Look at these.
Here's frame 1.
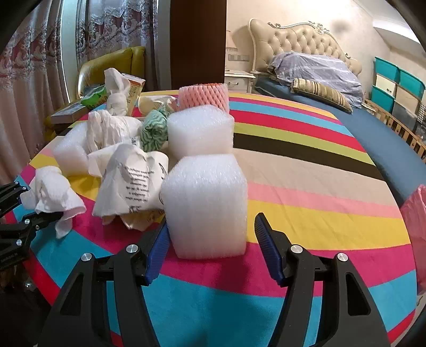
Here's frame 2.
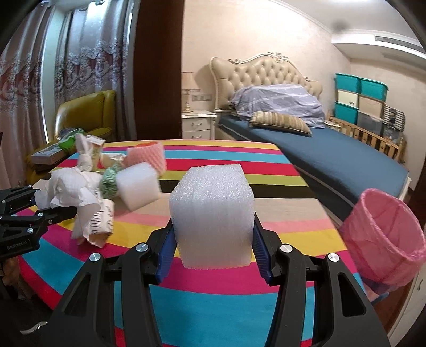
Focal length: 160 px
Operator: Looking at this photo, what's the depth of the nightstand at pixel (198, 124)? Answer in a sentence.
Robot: The estimated depth of the nightstand at pixel (198, 124) from the camera is 172.9 cm.
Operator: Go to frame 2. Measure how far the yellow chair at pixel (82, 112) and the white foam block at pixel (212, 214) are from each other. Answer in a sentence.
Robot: The distance of the yellow chair at pixel (82, 112) from the white foam block at pixel (212, 214) is about 190.0 cm.
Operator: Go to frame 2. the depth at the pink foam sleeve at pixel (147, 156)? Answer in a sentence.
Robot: The scene depth at the pink foam sleeve at pixel (147, 156) is 30.3 cm.
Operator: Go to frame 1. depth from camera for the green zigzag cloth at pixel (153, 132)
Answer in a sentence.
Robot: The distance from the camera to the green zigzag cloth at pixel (153, 132) is 18.4 cm.
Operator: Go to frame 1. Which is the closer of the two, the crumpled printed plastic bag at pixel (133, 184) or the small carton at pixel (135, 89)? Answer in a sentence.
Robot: Measured from the camera, the closer of the crumpled printed plastic bag at pixel (133, 184) and the small carton at pixel (135, 89) is the crumpled printed plastic bag.
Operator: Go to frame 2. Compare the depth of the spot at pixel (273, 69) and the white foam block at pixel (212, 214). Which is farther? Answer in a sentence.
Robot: Comparing the spot at pixel (273, 69) with the white foam block at pixel (212, 214), the object at greater depth is the spot at pixel (273, 69).
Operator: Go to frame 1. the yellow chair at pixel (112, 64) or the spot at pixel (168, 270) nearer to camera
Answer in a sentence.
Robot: From the camera's viewpoint, the closer of the yellow chair at pixel (112, 64) and the spot at pixel (168, 270) is the spot at pixel (168, 270).
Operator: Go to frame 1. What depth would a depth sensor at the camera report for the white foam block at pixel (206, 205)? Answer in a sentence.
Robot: From where the picture was taken, the white foam block at pixel (206, 205) is about 9.5 cm away.
